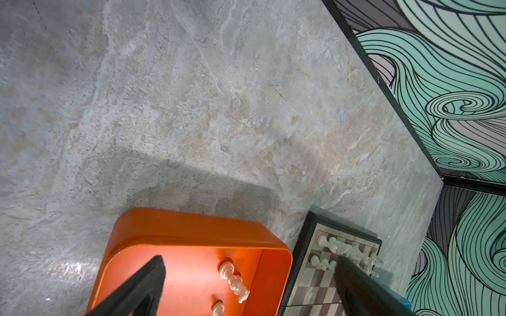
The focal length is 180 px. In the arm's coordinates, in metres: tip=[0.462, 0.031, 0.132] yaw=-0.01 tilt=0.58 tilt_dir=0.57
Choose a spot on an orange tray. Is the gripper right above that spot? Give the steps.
Orange tray: at (195, 241)
Spot straight below the gripper: (194, 194)
Offset right in the picture ≈ -0.013 m
Offset up in the picture ≈ -0.020 m
Picture right, in the arm's axes = (cos(yaw), sin(yaw)) = (cos(-0.01), sin(-0.01)) = (1.000, -0.010)
Picture up, in the arm's axes = (-sin(yaw), cos(yaw)) = (0.010, 1.000)
Move = offset right · picture right + offset up · picture up = -0.013 · (1.000, -0.010) + (-0.020) · (0.010, 1.000) = (-0.013, -0.020) m
New position = tip + move = (0.462, 0.031) + (-0.013, -0.020) = (0.449, 0.011) m
Distance to move = √((-0.013)² + (-0.020)²) = 0.024 m
Lined up (within 0.02 m)? 0.024 ≥ 0.02, so no
